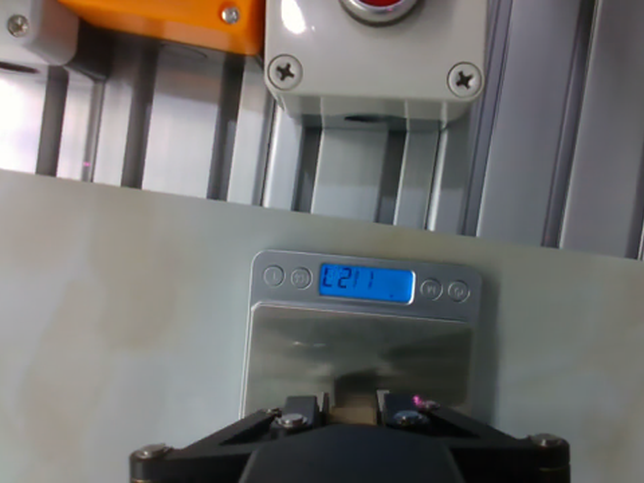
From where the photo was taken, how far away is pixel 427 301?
269mm

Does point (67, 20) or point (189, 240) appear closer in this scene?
point (67, 20)

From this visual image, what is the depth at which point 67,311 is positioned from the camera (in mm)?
290

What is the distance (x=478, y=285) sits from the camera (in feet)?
0.88

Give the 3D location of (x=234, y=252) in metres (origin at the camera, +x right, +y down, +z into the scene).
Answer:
(-0.041, 0.005, 0.284)

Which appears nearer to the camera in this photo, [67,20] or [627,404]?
[67,20]

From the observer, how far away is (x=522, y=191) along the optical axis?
0.910 ft

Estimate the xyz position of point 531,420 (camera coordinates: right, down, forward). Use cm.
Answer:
(9.9, 8.4, 28.1)

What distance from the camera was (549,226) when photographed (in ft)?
0.91

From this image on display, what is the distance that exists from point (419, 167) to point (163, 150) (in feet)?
0.39

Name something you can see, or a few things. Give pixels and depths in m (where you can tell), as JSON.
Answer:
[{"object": "scale", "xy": [364, 341], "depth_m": 0.271}, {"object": "tiny tan block", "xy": [353, 415]}]

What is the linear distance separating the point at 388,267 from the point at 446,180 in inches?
1.96

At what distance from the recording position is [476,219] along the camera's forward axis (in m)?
0.28

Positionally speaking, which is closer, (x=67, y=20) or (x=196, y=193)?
(x=67, y=20)

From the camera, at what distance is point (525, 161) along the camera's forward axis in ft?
0.91

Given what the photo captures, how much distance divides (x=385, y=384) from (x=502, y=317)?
0.06 metres

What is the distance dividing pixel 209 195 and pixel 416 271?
102 millimetres

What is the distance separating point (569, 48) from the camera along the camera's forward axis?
272mm
